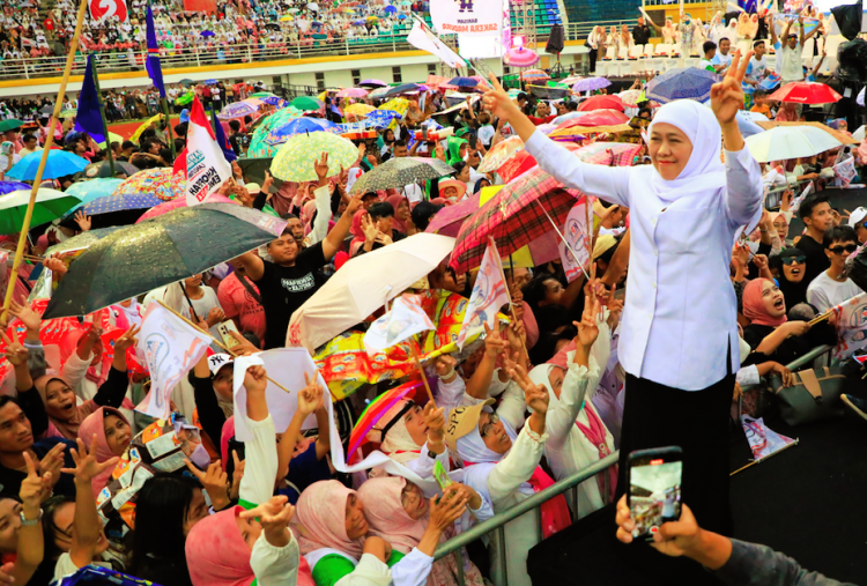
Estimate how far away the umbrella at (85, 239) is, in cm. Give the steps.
Endpoints: (46, 257), (120, 225)
Real size ≈ 39.8 cm
Size in pixels = √((120 - 46)² + (257 - 225)²) = 81 px
Focal length ≈ 760 px
Distance = focal length × real size / size in pixels = 760 × 39.8 / 81 = 373.4 cm
